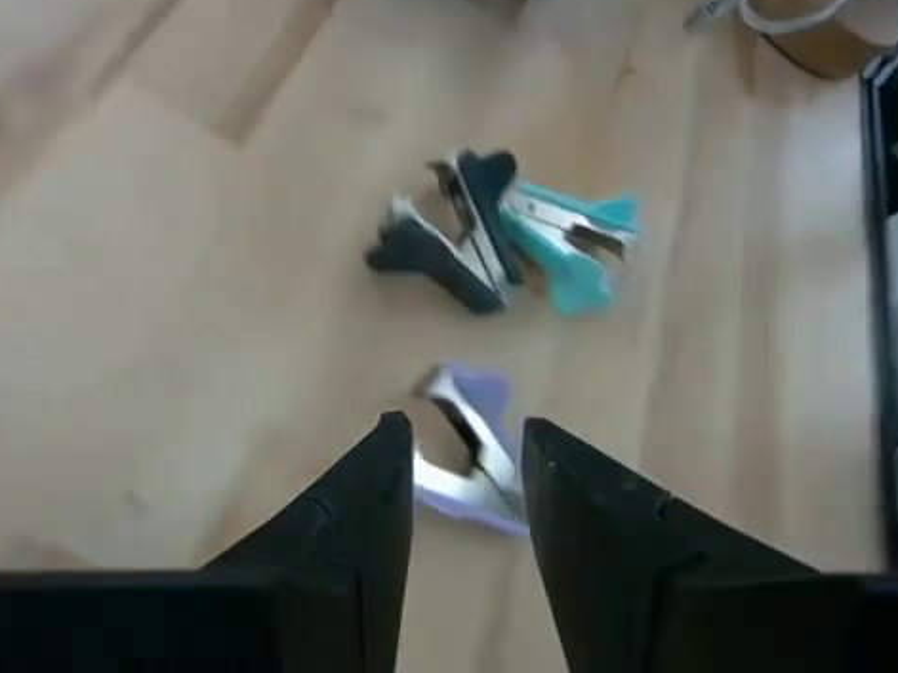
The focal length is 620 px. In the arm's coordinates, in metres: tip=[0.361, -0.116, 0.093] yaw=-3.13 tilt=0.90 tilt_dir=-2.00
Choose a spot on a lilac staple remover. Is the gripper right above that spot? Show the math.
Lilac staple remover: pixel (462, 441)
Spot straight below the gripper: (306, 513)
Error right in the picture ≈ 0.050 m
Error up in the picture ≈ 0.026 m
Picture right, in the arm's axes = (cos(yaw), sin(yaw)) = (cos(-3.13), sin(-3.13)) = (-1.000, -0.012)
Picture up, in the arm's axes = (-sin(yaw), cos(yaw)) = (0.012, -1.000)
Move = error right · picture right + error up · picture up = 0.050 · (-1.000, -0.012) + 0.026 · (0.012, -1.000) = (-0.050, -0.027) m
Target = tip + move = (0.361, -0.116) + (-0.050, -0.027) = (0.311, -0.143) m
Length of the move = √((-0.050)² + (-0.027)²) = 0.057 m
Lined up (within 0.02 m)? 0.057 ≥ 0.02, so no
